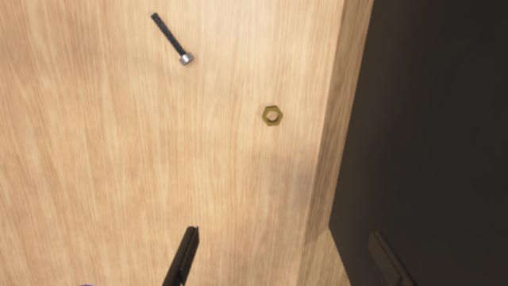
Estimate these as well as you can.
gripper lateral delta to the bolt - Left 13 centimeters.
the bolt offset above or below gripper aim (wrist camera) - Up 11 centimeters.
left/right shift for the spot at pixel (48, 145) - Left 34 centimeters.
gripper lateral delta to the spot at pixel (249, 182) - Left 3 centimeters.
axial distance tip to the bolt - 22 centimeters.
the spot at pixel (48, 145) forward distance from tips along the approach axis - 24 centimeters.
